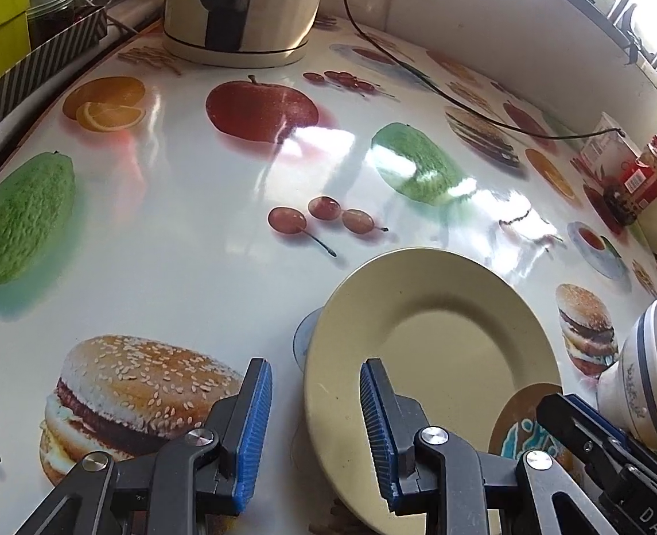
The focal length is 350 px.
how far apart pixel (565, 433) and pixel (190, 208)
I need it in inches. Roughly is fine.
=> 9
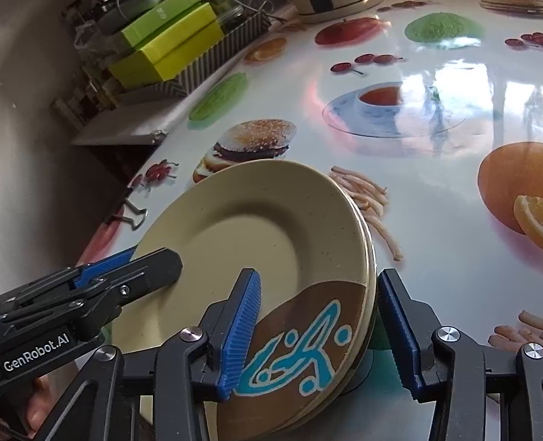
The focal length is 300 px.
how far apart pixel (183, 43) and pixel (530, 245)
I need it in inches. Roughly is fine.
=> 20
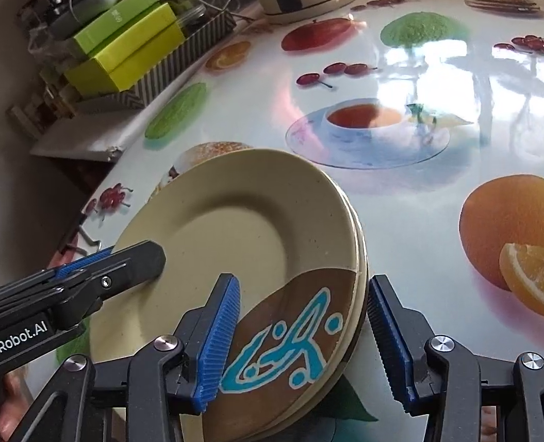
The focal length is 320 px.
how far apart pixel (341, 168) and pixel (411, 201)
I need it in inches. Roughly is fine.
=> 2
